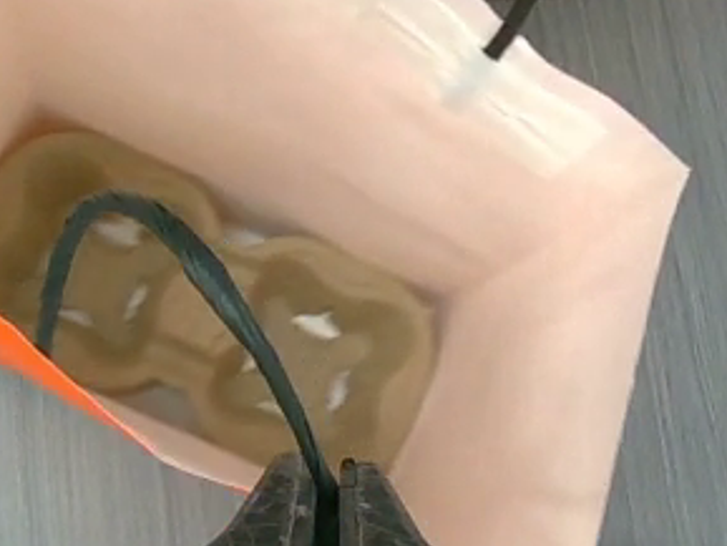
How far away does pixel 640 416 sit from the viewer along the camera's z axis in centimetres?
52.2

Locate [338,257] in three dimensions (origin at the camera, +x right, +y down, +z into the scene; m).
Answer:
(-0.011, -0.006, 0.410)

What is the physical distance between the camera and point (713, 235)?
0.561m

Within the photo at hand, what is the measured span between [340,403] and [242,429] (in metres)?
0.045

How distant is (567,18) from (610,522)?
0.943 feet

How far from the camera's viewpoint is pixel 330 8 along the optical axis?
0.270m

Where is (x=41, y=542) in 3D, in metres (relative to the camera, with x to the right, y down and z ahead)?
(-0.152, 0.127, 0.452)

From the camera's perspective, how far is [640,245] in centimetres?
25.9

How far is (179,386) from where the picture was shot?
0.428m

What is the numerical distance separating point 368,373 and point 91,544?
0.158 metres

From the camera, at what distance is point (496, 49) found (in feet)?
0.829

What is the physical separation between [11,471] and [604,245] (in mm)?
316

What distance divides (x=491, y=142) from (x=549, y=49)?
0.319 meters

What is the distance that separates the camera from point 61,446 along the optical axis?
0.466 meters

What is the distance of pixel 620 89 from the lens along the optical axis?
57.9 centimetres

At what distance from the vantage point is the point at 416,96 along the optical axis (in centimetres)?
28.4

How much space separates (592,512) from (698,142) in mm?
382

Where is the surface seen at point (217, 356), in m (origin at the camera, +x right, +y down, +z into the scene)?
(-0.063, 0.036, 0.423)
